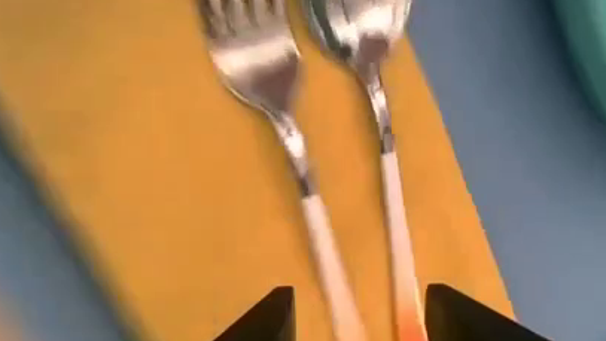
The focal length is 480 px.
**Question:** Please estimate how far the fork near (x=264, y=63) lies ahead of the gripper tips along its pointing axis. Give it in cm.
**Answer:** 5.0

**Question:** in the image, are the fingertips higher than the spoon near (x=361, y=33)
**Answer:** no

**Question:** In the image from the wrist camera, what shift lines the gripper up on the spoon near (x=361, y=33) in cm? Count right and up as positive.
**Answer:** [0.4, 5.8]

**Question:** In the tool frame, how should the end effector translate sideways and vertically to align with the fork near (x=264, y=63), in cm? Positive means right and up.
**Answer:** [-2.4, 4.9]

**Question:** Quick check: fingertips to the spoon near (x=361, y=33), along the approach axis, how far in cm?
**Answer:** 6.0

